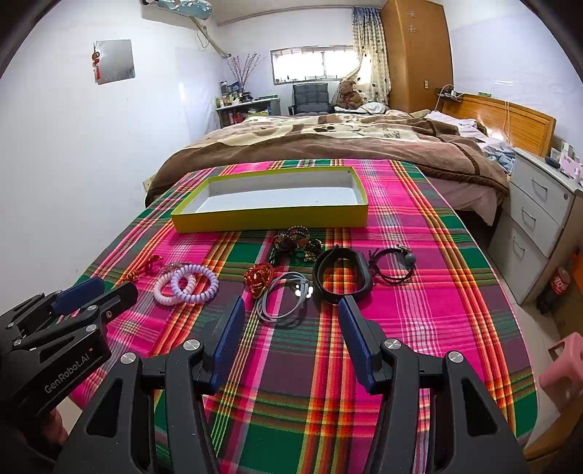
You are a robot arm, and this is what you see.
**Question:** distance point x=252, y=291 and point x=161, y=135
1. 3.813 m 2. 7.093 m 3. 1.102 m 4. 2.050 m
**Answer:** 4

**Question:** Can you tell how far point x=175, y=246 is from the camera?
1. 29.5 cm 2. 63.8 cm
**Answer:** 1

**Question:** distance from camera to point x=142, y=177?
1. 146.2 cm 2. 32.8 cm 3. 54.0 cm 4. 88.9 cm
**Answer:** 1

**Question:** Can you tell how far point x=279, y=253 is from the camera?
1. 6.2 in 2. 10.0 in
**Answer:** 2

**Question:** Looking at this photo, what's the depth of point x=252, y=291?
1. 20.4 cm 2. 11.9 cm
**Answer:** 1

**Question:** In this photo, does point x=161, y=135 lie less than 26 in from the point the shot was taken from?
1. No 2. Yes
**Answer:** 1

